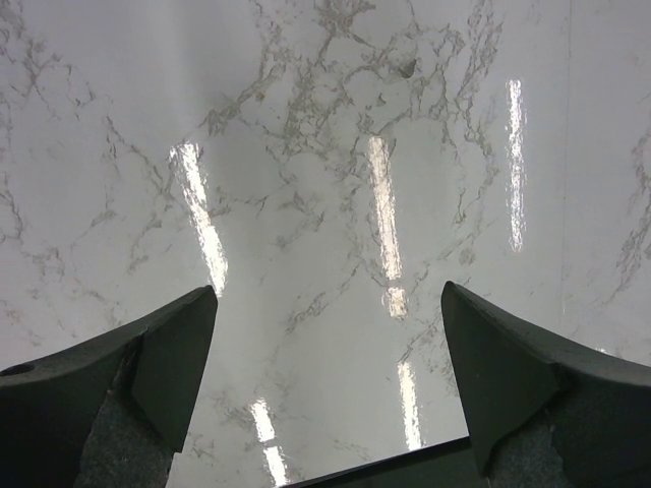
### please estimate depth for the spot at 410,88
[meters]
approximately 0.246 meters

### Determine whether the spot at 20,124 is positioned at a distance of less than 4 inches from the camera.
nope

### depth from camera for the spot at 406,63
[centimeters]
approximately 24.1 centimeters

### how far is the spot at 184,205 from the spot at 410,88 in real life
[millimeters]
approximately 157 millimeters

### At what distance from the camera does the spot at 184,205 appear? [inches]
approximately 9.6 inches

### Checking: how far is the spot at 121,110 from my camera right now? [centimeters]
approximately 22.2 centimeters

